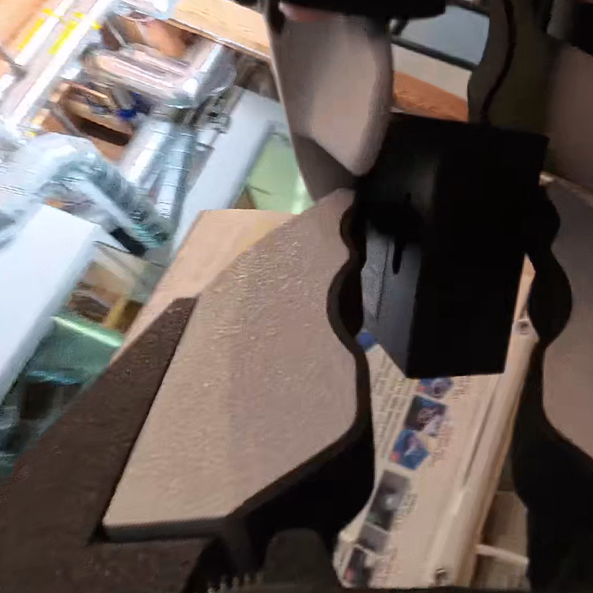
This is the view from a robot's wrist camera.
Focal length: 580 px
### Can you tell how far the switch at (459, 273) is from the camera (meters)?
0.112 meters.

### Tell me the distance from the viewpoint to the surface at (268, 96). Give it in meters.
4.906 meters.

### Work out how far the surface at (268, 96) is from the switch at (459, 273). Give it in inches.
200.1 inches.

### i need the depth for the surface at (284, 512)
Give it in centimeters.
7.1 centimeters.

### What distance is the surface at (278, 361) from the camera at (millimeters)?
86 millimeters.

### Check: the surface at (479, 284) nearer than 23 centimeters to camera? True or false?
True.

